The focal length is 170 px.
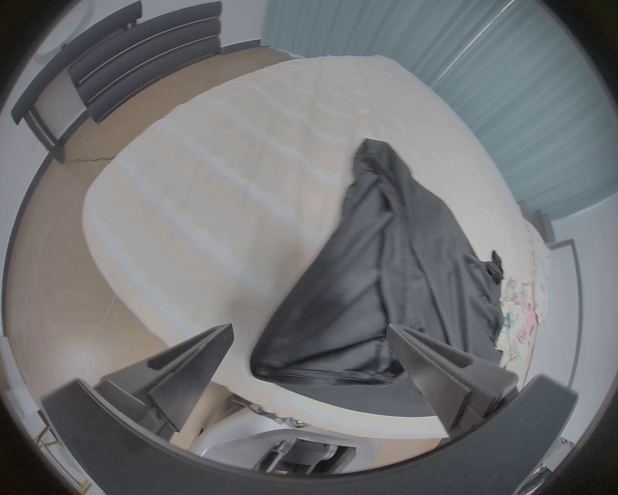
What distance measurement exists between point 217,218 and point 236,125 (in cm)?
14.6

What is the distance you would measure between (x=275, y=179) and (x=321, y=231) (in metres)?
0.08

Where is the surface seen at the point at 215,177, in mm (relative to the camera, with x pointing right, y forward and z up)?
(-107, 169, 81)

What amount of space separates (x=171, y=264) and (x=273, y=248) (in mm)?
107

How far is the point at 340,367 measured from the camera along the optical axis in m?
0.16

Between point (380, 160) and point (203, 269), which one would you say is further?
point (380, 160)

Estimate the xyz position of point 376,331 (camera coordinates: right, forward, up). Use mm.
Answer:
(82, 179, -101)

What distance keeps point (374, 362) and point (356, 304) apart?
0.08m

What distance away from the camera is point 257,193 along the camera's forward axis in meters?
0.18

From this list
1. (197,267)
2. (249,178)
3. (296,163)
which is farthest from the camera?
(296,163)

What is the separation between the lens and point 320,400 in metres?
0.15

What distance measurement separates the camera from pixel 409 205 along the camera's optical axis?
0.24 metres

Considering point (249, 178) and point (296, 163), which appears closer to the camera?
point (249, 178)

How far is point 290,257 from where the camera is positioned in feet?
0.57

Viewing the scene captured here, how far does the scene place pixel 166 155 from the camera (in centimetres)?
15.6

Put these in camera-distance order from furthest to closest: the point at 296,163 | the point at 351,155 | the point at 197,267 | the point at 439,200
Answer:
1. the point at 439,200
2. the point at 351,155
3. the point at 296,163
4. the point at 197,267

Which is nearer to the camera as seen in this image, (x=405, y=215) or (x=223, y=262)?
(x=223, y=262)

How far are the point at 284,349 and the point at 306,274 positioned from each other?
79mm

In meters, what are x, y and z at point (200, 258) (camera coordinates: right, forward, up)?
(-0.106, 0.148, -0.011)

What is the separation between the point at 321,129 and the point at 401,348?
0.29m

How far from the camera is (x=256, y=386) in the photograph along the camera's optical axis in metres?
0.14

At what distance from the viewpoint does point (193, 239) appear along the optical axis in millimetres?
149

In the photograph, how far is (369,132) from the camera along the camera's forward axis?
26.7 centimetres
